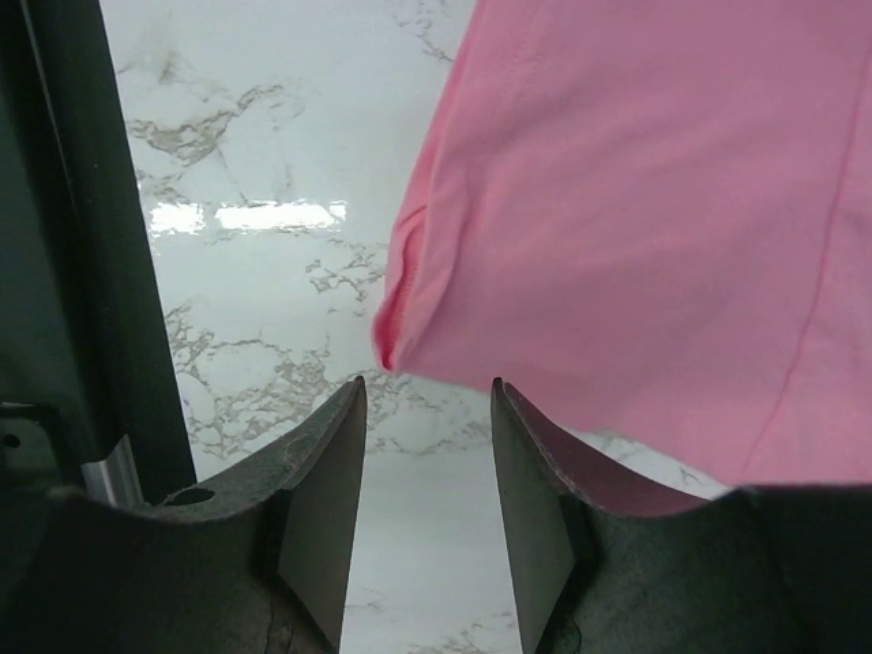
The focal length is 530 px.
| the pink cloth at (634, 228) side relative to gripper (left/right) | right |
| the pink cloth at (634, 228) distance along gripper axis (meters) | 0.071 |
